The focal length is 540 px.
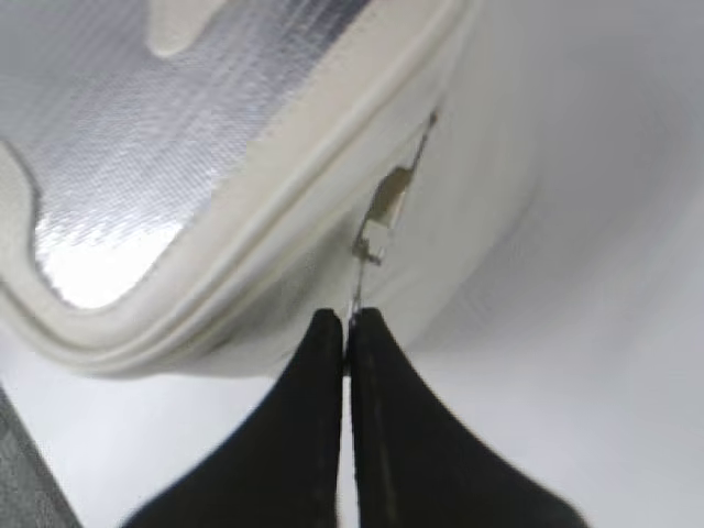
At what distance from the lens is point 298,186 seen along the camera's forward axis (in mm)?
96

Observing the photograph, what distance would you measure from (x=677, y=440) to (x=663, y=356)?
0.026m

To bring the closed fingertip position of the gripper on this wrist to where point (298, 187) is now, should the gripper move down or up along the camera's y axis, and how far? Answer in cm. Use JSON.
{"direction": "up", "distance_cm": 3.6}

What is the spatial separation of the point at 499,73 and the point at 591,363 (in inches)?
4.57

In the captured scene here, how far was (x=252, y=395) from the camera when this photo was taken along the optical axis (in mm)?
247

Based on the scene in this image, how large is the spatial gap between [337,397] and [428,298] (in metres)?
0.127

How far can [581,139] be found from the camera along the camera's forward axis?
20.2 centimetres

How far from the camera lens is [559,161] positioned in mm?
204

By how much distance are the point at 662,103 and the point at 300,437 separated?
18.2cm

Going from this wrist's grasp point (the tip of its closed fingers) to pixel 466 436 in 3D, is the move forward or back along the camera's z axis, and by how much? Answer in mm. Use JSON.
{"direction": "back", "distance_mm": 47}

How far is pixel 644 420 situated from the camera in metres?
0.177

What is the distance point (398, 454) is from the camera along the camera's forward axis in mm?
69

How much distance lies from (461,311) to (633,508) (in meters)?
0.084

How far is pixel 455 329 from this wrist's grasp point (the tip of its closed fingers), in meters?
0.098

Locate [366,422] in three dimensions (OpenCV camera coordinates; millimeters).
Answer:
(2, 26, 78)

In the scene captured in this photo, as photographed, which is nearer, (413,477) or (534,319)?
(413,477)

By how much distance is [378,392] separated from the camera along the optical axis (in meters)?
0.085

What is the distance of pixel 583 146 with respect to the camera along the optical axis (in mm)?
201

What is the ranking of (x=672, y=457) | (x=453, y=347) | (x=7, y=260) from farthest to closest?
(x=453, y=347) → (x=672, y=457) → (x=7, y=260)

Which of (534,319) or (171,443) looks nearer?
(534,319)

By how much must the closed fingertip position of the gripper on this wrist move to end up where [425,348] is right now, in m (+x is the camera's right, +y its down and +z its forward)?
(0.029, 0.016, 0.093)

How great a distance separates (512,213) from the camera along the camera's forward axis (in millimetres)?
208

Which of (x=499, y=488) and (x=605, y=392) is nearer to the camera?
(x=499, y=488)

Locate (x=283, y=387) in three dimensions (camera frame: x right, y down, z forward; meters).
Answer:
(-0.011, 0.023, 0.087)

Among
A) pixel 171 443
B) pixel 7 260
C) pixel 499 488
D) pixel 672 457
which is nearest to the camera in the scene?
pixel 499 488

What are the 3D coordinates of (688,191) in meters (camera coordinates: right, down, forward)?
(0.113, -0.018, 0.184)

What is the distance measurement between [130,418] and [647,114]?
270 millimetres
